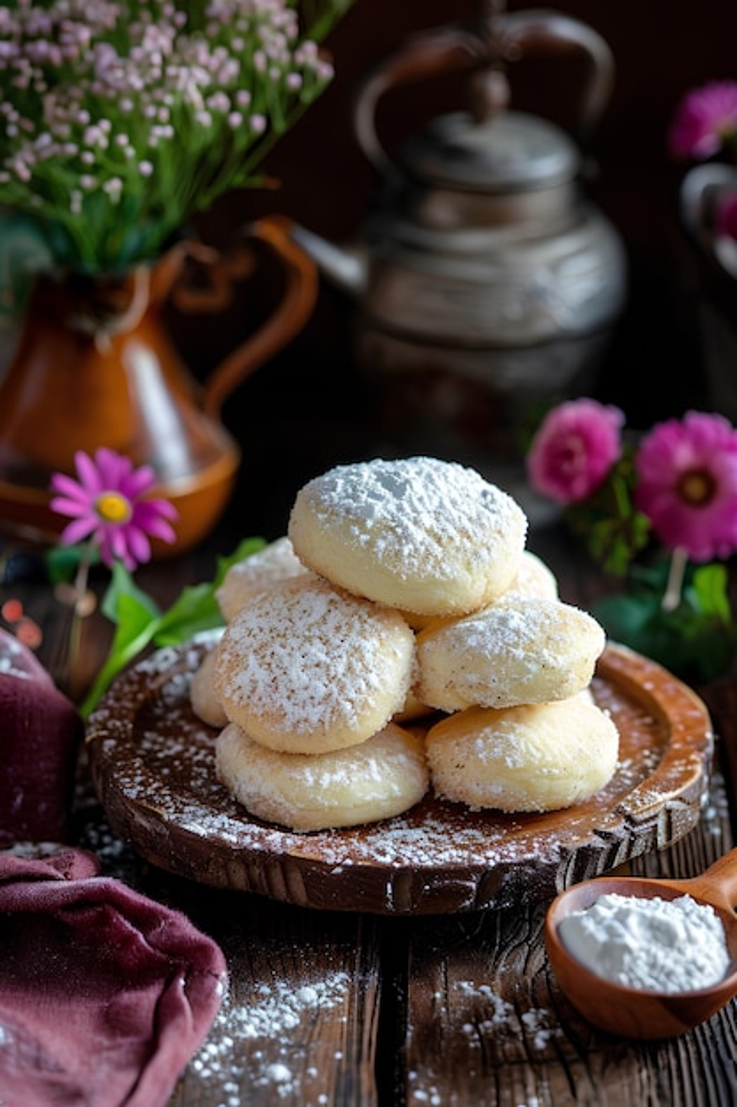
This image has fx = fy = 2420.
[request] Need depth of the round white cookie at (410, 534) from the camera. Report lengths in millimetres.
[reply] About 683 millimetres
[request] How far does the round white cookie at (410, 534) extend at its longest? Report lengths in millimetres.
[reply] About 66 millimetres
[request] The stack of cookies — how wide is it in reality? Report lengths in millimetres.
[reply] About 105 millimetres
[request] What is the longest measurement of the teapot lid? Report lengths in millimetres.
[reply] About 70 millimetres
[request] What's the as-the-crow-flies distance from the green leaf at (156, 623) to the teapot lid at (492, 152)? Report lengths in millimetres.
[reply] About 260 millimetres
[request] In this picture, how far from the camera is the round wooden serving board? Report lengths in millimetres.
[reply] About 672 millimetres
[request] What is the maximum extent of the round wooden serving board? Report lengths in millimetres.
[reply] About 168 millimetres
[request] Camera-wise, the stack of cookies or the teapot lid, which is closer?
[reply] The stack of cookies
